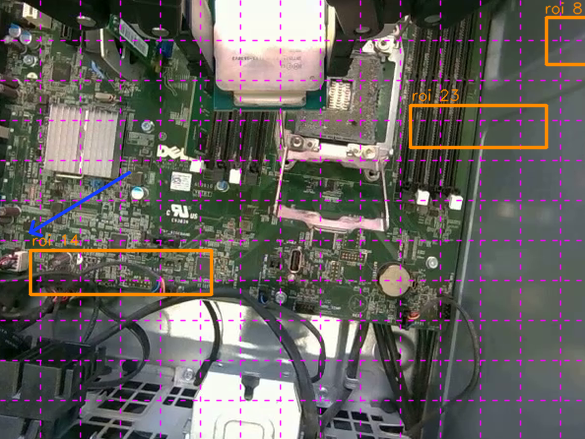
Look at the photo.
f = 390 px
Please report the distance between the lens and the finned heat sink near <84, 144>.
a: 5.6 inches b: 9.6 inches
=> b
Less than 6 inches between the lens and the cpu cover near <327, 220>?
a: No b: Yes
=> a
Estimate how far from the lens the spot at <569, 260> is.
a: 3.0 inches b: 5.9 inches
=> b
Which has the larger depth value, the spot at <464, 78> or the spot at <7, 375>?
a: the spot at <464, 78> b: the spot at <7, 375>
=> a
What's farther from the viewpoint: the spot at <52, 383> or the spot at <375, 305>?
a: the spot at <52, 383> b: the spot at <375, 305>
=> b
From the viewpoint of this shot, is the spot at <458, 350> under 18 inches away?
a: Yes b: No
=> a
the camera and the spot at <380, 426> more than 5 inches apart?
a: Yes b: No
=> a
